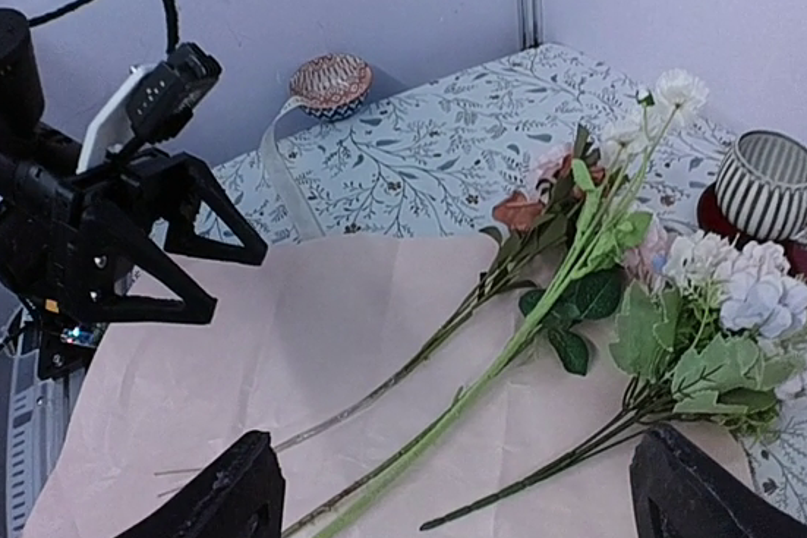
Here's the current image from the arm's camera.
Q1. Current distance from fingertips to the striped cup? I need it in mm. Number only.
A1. 384

